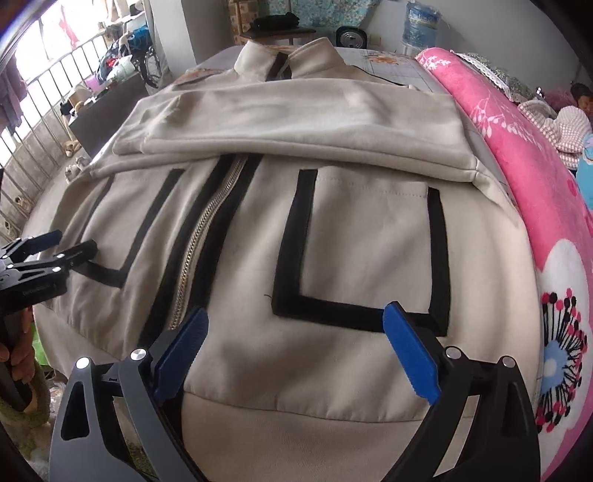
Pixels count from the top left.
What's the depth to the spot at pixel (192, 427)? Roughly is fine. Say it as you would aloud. Nine centimetres
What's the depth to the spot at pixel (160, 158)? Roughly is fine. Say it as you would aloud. Twenty centimetres
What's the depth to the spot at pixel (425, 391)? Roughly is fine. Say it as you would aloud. Six centimetres
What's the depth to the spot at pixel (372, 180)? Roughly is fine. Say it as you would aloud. Seventeen centimetres
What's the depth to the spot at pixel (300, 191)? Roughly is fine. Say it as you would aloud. Seventeen centimetres
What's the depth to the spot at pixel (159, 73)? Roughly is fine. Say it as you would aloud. One hundred twenty-seven centimetres
